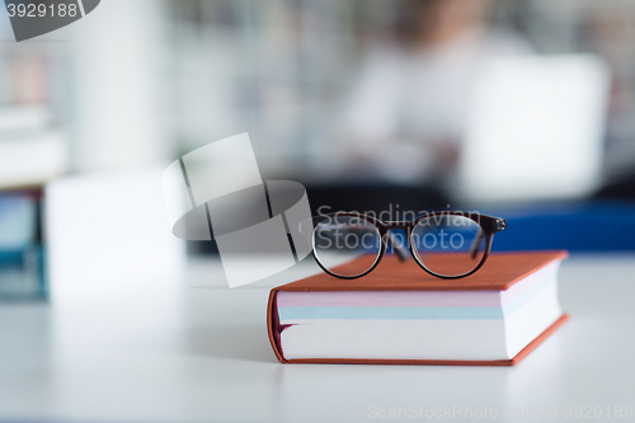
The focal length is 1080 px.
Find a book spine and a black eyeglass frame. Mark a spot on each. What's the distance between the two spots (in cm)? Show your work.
Book spine: pixel (274, 325), depth ≈ 71.9 cm
Black eyeglass frame: pixel (408, 229), depth ≈ 73.2 cm
Difference in the image plane ≈ 11.0 cm
Depth difference = 73.2 - 71.9 = 1.3 cm
Distance = √(difference in the image plane² + depth difference²) = √(11.0² + 1.3²) = 11.1 cm
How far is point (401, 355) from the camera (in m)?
0.707
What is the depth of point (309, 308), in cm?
71.0
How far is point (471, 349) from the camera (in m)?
0.694
